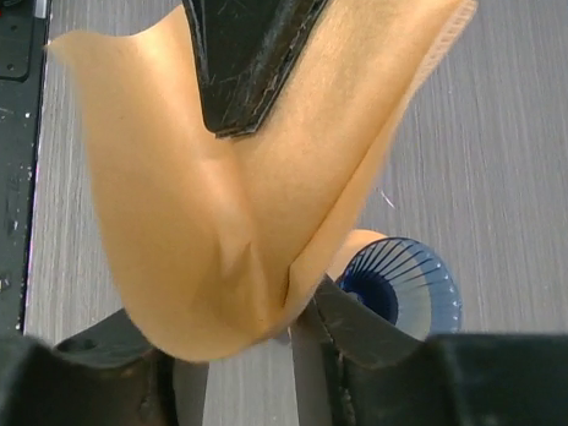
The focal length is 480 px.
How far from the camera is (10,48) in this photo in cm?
44.0

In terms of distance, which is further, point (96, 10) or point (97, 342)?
point (96, 10)

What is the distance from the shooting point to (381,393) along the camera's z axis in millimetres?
50

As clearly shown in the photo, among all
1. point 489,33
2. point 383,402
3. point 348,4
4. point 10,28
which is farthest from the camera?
point 489,33

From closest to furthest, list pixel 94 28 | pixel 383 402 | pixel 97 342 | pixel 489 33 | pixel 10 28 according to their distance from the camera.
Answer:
pixel 383 402 → pixel 97 342 → pixel 10 28 → pixel 94 28 → pixel 489 33

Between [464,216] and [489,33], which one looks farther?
[489,33]

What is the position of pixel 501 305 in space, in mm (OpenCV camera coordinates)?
(260, 110, 588)

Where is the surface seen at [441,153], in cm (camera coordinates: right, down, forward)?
(19.1, -7.3, 59.3)

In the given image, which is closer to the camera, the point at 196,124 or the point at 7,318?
the point at 196,124

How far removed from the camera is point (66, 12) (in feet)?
1.536

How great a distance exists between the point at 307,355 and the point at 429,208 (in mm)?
513

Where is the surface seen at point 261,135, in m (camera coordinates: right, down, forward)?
(-0.005, -0.018, 0.110)

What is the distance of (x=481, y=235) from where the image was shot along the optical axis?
0.594 m

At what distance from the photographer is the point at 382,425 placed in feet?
0.170

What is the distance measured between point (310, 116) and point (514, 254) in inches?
22.73

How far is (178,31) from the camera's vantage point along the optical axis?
0.124 m

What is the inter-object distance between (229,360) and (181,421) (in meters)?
0.402

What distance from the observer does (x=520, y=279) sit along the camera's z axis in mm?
604

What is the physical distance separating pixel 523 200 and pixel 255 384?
411 mm

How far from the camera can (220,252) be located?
0.103 m

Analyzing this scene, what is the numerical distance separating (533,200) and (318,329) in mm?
629

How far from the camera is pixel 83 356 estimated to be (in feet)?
0.132

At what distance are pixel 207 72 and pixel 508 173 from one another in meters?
0.597
